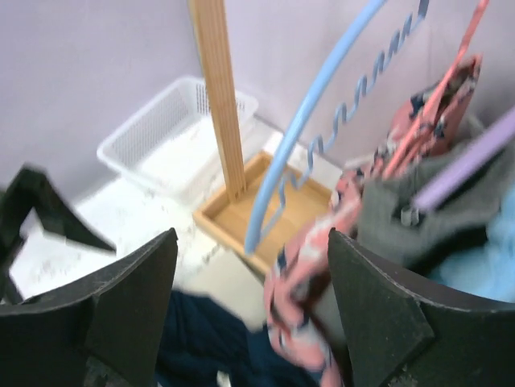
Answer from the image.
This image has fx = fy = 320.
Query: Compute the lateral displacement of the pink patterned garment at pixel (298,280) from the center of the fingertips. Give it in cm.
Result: 3.4 to the right
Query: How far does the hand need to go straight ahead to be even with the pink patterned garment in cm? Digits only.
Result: 2.4
